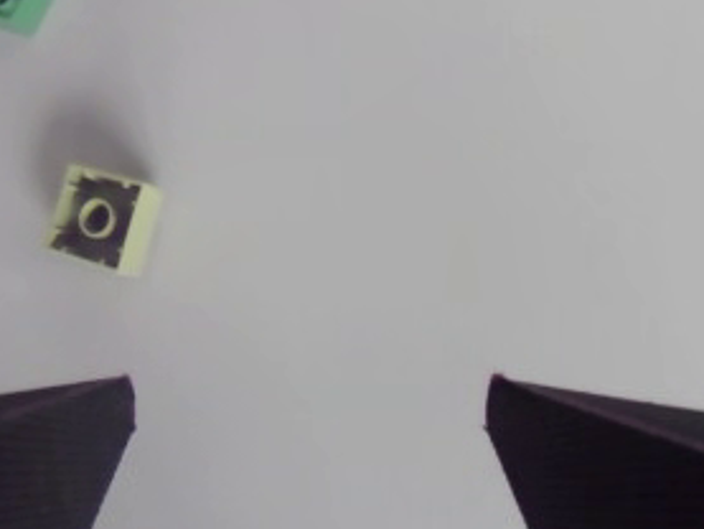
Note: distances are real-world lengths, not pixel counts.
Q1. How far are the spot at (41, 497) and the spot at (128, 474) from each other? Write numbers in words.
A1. Thirteen centimetres

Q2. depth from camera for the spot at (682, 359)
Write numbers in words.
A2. Nineteen centimetres

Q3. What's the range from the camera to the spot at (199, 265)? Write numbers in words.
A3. Twenty centimetres

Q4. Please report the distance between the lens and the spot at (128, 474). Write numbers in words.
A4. Twenty centimetres

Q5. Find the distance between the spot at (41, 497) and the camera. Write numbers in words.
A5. Seven centimetres

